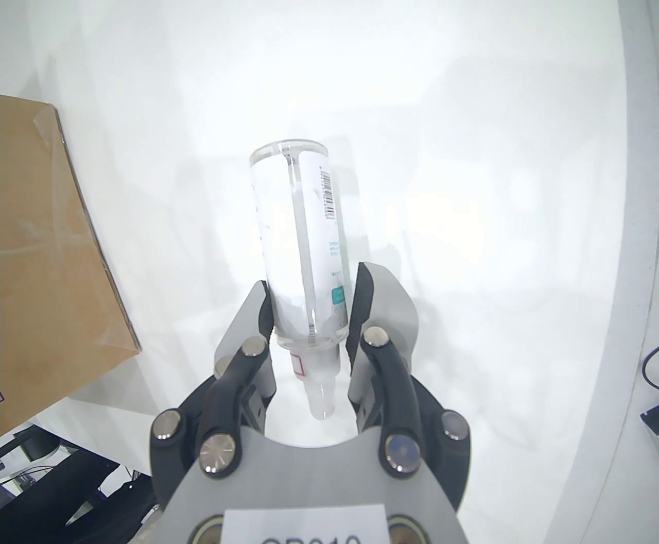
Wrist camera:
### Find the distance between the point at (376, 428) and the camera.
6.2 centimeters

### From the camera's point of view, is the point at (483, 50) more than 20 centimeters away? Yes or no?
no

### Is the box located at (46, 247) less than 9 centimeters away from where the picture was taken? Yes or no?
no

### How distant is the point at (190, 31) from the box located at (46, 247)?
19.5 centimeters

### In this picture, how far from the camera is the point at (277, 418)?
21.3 centimeters

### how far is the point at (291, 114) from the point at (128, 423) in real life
39.3 centimeters

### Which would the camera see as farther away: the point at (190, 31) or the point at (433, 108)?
the point at (190, 31)

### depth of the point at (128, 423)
30.2 centimeters

